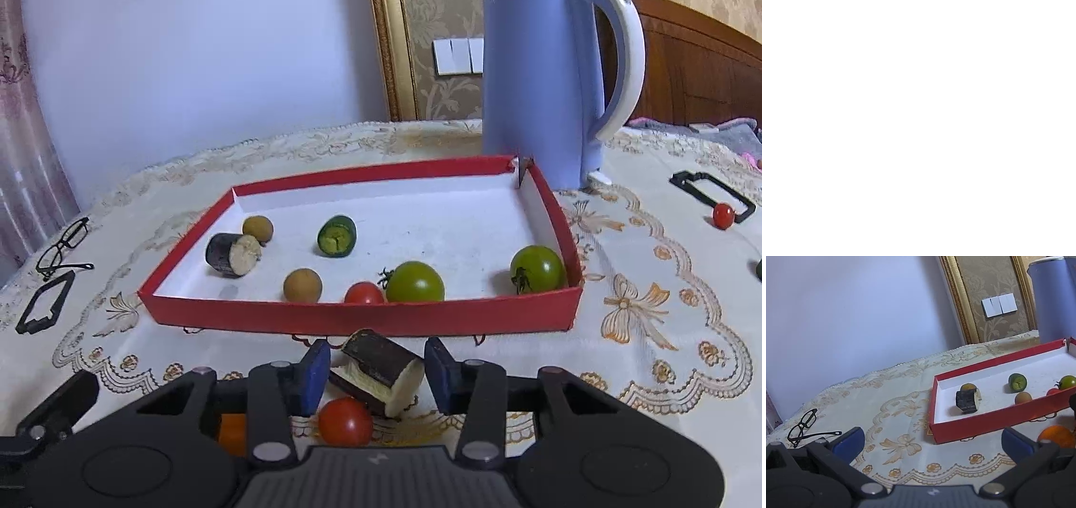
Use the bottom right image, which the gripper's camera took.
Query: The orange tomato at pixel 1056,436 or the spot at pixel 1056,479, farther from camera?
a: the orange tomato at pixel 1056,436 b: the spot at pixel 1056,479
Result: a
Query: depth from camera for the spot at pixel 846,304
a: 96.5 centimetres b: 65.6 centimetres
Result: a
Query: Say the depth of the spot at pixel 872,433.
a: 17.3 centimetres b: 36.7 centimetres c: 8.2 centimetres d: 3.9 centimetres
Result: b
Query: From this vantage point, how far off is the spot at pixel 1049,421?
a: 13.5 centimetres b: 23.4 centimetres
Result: b
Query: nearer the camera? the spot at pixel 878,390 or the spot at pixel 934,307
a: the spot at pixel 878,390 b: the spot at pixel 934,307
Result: a
